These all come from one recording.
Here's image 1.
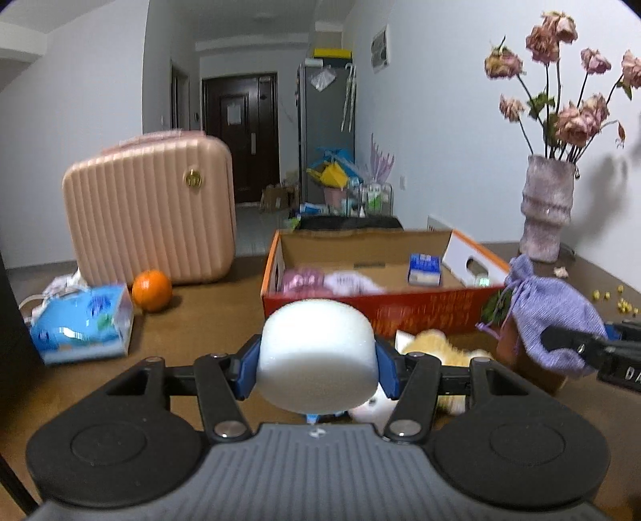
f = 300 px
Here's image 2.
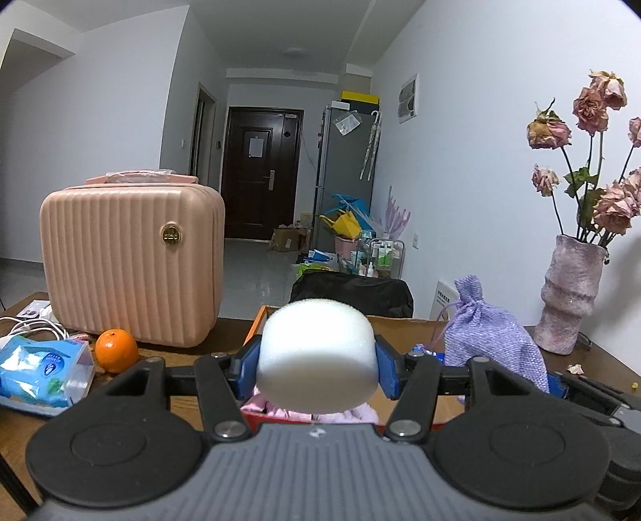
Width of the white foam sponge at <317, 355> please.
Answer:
2 inches
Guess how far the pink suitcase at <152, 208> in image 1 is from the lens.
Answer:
16 inches
